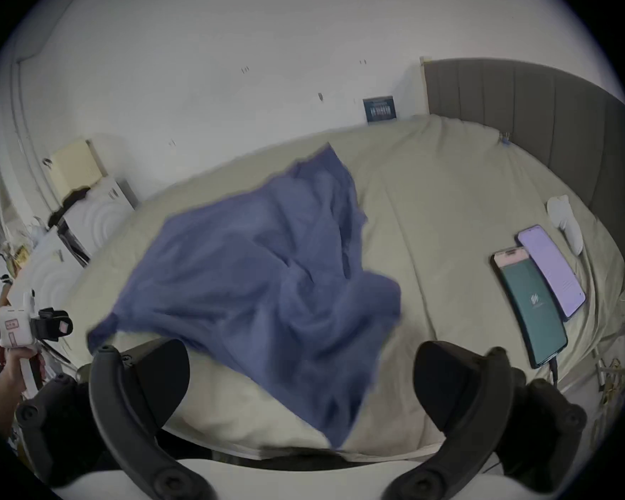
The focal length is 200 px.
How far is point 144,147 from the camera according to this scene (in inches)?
38.28

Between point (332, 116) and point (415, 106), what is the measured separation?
1.645 ft

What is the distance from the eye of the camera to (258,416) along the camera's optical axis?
0.17 m

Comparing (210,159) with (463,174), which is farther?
(210,159)

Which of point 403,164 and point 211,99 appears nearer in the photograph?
point 403,164

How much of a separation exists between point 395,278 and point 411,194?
0.625 feet

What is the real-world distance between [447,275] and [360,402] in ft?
0.59

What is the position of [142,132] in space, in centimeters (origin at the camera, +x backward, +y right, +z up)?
(-89.2, -115.9, 81.5)

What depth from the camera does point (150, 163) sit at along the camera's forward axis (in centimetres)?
106.3

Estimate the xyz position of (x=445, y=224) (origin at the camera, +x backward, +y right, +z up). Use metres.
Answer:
(-0.273, 0.210, 0.039)

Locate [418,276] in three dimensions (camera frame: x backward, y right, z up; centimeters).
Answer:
(-23.4, 13.4, -3.4)

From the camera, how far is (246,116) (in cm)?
93.7

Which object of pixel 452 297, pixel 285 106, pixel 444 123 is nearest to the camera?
pixel 452 297

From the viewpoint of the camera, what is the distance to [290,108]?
0.92m

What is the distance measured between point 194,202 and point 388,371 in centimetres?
74.5

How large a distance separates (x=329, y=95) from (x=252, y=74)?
0.44 m

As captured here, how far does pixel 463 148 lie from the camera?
412mm

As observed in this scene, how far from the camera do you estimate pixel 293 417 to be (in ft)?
0.52

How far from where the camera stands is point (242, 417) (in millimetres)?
164

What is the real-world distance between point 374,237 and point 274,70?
1.07m

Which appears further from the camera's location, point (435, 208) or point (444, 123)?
point (444, 123)

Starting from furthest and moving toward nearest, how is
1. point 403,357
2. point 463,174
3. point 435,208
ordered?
1. point 463,174
2. point 435,208
3. point 403,357

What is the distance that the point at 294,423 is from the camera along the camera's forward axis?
15.4 centimetres
